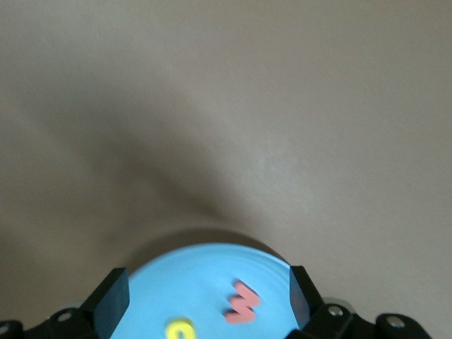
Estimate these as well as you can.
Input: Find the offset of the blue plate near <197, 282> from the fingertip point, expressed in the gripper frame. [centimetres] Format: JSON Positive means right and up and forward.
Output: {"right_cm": -1.4, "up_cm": -4.3, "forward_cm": 6.4}
